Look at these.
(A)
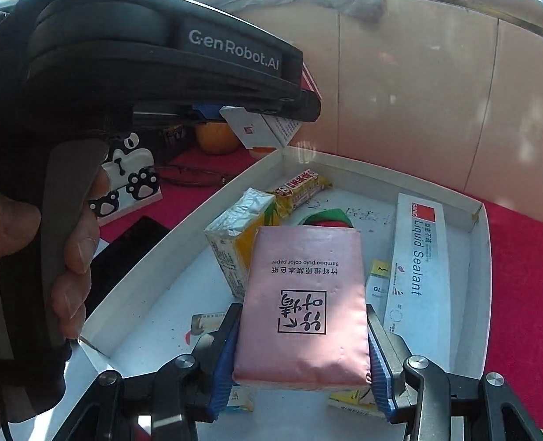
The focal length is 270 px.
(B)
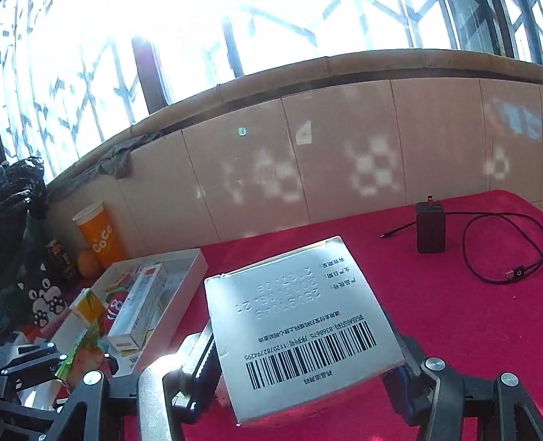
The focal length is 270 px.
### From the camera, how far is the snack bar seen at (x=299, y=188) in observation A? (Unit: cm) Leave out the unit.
28.4

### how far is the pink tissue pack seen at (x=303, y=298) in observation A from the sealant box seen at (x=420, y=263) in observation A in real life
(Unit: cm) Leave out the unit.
10.3

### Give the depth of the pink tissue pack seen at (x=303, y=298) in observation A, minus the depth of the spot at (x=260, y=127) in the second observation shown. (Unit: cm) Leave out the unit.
-36.9

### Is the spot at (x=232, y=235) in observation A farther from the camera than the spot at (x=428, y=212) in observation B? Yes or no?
no

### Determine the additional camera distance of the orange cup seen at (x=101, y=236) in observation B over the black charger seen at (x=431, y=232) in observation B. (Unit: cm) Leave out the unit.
21.9

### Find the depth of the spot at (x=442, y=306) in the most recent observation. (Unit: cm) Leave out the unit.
24.9

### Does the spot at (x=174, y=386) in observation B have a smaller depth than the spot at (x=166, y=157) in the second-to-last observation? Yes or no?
yes

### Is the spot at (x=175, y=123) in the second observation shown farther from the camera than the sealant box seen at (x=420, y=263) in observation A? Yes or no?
yes

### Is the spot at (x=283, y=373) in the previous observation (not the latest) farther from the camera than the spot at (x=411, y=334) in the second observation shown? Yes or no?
no

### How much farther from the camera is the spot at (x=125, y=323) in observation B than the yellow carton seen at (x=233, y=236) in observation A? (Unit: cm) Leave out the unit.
14.3

